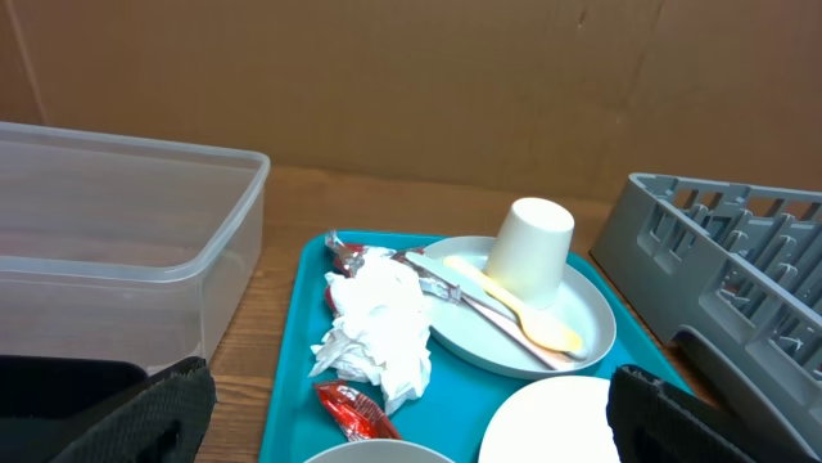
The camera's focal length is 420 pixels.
Along the tool's pointing axis, how far past the tip is the pale plate seen at 469,336? Use cm. Roughly is fine.
20cm
Along the tool's pointing axis, how far past the tip is the cup seen at 532,243? Use cm. Roughly is fine.
25cm
Along the tool's pointing axis, how far past the tip is the napkin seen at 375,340? Use cm. Roughly is fine.
14cm
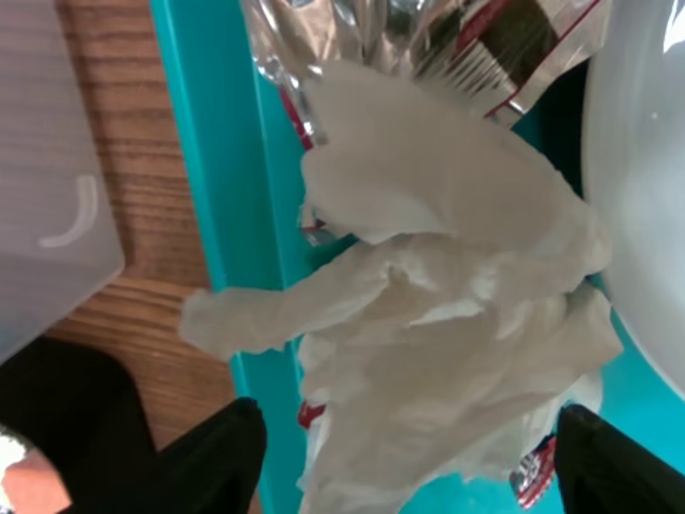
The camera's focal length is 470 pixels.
Along the tool's pointing axis, how far past the tip is the teal plastic serving tray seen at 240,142? Use cm. Roughly is fine.
6cm
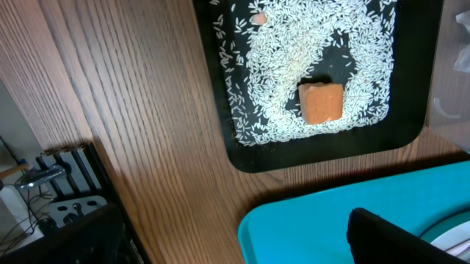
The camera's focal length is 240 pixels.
Along the tool's pointing axis, how far past the tip is the small orange food cube seen at 320,95? Use cm. Roughly is fine.
14cm
